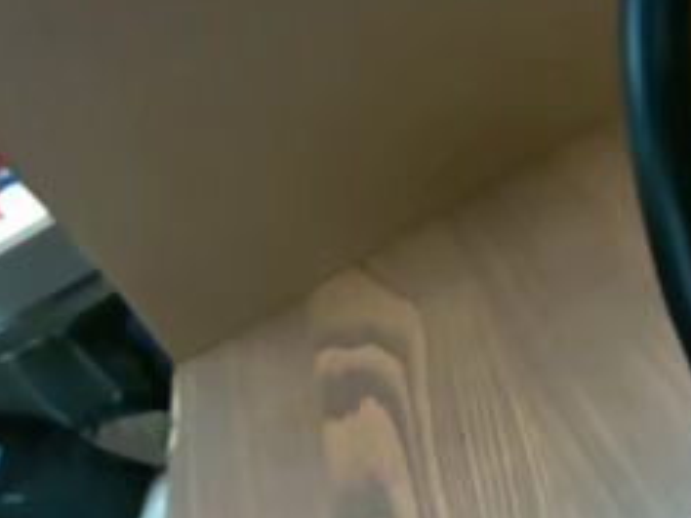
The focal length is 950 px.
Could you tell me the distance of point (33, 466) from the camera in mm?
2191

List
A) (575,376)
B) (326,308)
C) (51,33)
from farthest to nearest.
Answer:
(326,308) > (51,33) > (575,376)

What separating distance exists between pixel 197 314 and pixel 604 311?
413 millimetres

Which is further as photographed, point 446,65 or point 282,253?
point 282,253

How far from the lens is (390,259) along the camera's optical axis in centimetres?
87.8

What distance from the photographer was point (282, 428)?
0.764 metres

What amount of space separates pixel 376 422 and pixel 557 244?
0.204 m

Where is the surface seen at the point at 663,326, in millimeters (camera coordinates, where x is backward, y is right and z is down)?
(-608, 212, 45)

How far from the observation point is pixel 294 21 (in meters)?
0.801

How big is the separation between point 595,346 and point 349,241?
32.3 cm

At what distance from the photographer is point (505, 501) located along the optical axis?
0.570m

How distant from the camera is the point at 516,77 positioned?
0.835 metres

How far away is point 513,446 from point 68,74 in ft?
1.529

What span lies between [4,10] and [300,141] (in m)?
0.240

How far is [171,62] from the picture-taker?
811mm

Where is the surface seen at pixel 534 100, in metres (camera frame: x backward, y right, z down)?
(-0.847, 0.172, -0.142)

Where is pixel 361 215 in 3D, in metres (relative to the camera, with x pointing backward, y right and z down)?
(-0.886, 0.019, -0.039)

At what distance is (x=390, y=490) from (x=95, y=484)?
1.754 m

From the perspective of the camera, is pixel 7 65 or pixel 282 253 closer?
pixel 7 65

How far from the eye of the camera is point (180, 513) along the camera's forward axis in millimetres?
756

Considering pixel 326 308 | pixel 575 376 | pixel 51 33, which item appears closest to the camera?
pixel 575 376

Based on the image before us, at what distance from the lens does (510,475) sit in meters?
0.585

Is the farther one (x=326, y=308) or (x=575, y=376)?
(x=326, y=308)
